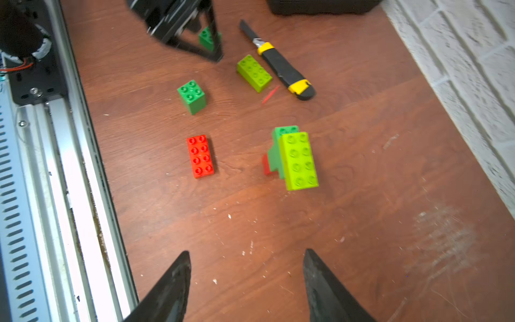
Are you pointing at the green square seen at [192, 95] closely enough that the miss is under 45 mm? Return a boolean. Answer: false
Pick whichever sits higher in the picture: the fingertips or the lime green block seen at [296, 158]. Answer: The lime green block seen at [296, 158] is higher in the picture.
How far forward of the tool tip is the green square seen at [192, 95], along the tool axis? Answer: Approx. 23.7 cm.
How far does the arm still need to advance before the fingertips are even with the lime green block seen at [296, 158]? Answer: Around 12.8 cm forward.
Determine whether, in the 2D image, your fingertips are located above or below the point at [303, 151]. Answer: In the 2D image, the fingertips are below the point at [303, 151].
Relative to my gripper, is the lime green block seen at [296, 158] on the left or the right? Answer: It's right for the lime green block seen at [296, 158].
